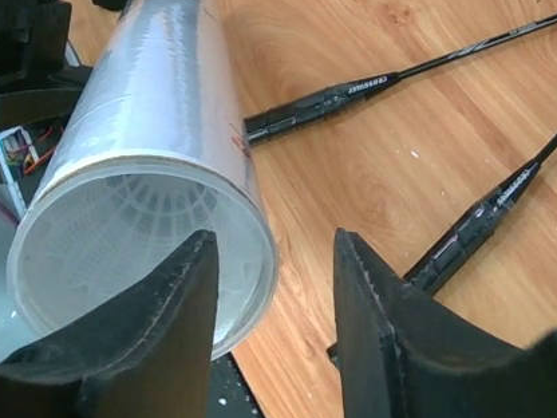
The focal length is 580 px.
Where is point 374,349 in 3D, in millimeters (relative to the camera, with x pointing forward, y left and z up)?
(82, -14, -20)

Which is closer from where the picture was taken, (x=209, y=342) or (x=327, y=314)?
(x=209, y=342)

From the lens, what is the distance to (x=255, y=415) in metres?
0.452

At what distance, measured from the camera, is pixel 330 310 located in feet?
1.478

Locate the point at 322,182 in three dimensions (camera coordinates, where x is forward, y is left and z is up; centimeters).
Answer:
(47.4, -3.6, 2.2)

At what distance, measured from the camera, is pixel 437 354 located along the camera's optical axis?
7.2 cm

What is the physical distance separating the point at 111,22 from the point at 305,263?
33.6 cm

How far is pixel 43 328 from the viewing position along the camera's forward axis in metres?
0.153

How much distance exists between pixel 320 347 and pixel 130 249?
301 millimetres

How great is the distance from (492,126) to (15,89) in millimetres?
331

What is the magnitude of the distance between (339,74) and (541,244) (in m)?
0.210

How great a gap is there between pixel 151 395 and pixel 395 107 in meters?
0.417

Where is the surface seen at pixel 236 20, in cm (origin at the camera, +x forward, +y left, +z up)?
(53.7, 4.0, 17.9)

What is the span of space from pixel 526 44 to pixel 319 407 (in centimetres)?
31.9

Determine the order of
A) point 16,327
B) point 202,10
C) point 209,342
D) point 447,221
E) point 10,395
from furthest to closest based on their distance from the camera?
point 16,327 > point 447,221 > point 202,10 > point 209,342 > point 10,395

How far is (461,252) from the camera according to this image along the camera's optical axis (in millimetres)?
403

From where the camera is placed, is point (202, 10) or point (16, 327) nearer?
point (202, 10)

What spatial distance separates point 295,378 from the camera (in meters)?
0.449

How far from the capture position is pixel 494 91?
0.439 metres

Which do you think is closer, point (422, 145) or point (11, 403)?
point (11, 403)

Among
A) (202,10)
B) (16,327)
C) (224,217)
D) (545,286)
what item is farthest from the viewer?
(16,327)

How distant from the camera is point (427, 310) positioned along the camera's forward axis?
0.301 ft

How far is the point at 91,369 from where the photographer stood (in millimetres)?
68
